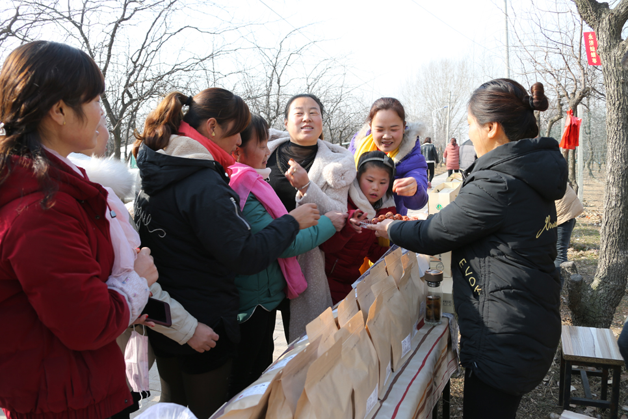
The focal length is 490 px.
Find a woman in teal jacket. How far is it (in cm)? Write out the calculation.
Position in the image: (278, 270)
Edge pixels: (259, 376), (264, 120)
Size in the image = sqrt((264 - 259)**2 + (376 - 120)**2) = 256 px
Physical size ~ 92.8 cm
Depth = focal length * physical size / size in the image = 490 * 92.8 / 256 = 177.6 cm
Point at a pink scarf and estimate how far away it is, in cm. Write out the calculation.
Position in the image: (275, 211)
Edge pixels: (239, 162), (301, 291)
Size in the image = sqrt((301 - 239)**2 + (291 - 162)**2) = 143 px
Physical size ~ 50.8 cm
Depth = focal length * physical size / size in the image = 490 * 50.8 / 143 = 174.1 cm
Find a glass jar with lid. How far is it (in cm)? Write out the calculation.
Position in the image: (433, 297)
Edge pixels: (433, 325), (434, 269)
Size in the image = sqrt((434 - 433)**2 + (325 - 269)**2) = 56 px
Physical size ~ 21.3 cm
Depth = focal length * physical size / size in the image = 490 * 21.3 / 56 = 186.4 cm
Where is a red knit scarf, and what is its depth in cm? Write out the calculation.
Position in the image: (209, 146)
Edge pixels: (181, 123), (231, 164)
Size in the image = sqrt((231 - 181)**2 + (164 - 123)**2) = 65 px
Physical size ~ 20.1 cm
Depth = focal length * physical size / size in the image = 490 * 20.1 / 65 = 151.5 cm
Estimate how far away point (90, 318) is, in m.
1.074
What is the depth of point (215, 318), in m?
1.533
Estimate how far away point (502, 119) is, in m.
1.550
